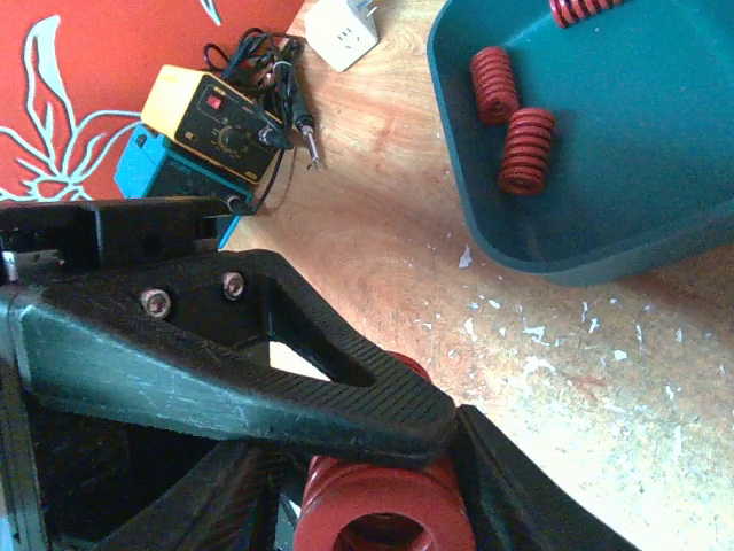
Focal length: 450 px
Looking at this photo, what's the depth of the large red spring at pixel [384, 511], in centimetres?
~7.1 cm

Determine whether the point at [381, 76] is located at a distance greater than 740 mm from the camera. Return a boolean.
false

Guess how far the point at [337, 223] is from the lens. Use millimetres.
~430 mm

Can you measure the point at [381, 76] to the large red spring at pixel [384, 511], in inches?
~18.2 in

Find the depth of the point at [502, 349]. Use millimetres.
~284 mm

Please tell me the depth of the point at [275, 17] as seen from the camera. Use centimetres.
~67.8 cm

